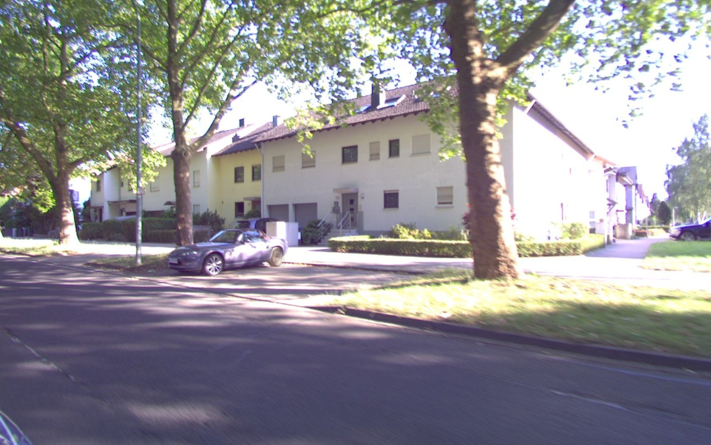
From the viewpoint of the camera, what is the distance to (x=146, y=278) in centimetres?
1159

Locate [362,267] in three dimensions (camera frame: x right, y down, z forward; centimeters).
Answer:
(18, 130, 1248)

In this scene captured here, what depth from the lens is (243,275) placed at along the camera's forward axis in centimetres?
1196

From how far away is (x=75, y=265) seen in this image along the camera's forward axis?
15.2m

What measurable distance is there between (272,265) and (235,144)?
2428cm

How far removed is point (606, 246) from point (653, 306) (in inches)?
648

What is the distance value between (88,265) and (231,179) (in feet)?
63.5

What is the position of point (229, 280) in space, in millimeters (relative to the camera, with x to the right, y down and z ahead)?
(-3300, 1467, 10947)

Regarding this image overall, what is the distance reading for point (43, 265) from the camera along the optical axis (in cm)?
1608

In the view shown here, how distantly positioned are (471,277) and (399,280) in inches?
70.7

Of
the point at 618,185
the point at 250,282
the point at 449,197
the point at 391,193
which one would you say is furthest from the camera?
the point at 618,185

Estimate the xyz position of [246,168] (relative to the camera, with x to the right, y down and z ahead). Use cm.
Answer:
(-847, -409, 3245)

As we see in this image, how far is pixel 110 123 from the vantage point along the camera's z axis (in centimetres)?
2093

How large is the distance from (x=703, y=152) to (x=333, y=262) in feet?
144

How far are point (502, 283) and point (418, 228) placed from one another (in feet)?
46.7

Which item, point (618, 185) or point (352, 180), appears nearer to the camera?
point (352, 180)

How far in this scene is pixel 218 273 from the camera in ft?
38.7

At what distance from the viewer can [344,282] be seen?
34.5ft

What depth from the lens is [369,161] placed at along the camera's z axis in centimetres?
2381

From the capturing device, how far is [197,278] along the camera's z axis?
1148 cm

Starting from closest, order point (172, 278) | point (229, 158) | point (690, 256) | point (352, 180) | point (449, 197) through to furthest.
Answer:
point (172, 278) → point (690, 256) → point (449, 197) → point (352, 180) → point (229, 158)

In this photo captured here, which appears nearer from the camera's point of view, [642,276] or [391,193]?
[642,276]

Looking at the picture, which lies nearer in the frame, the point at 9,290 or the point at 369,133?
the point at 9,290
